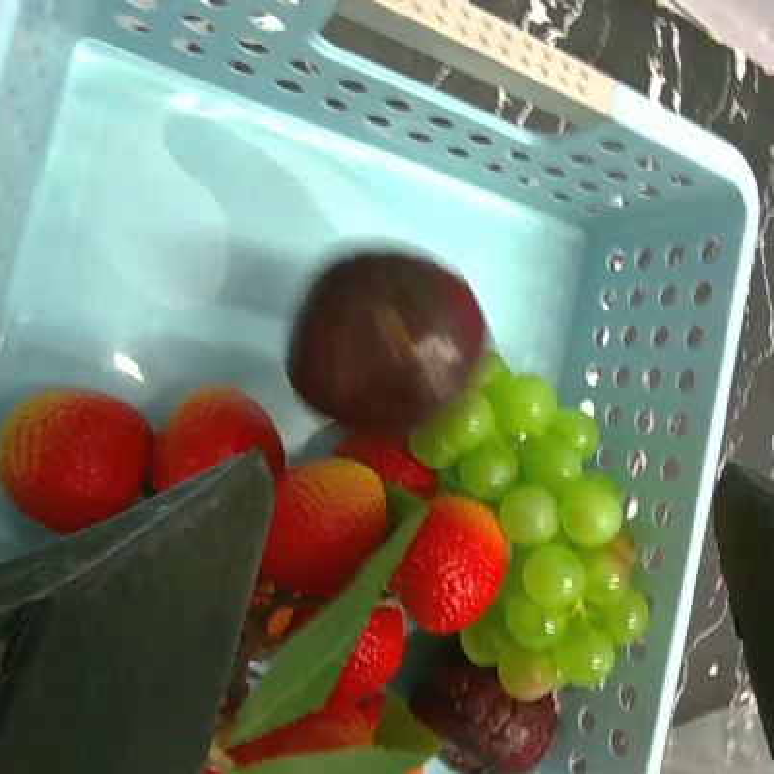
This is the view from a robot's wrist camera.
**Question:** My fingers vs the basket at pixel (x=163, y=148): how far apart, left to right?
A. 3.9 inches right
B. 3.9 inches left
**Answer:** B.

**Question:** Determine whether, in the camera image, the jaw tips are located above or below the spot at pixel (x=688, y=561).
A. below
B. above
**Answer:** B.

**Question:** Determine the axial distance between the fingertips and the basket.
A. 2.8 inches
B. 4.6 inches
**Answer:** B.

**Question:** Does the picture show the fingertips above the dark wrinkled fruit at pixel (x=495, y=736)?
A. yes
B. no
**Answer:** A.

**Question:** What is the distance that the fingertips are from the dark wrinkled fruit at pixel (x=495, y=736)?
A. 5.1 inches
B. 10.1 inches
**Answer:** A.

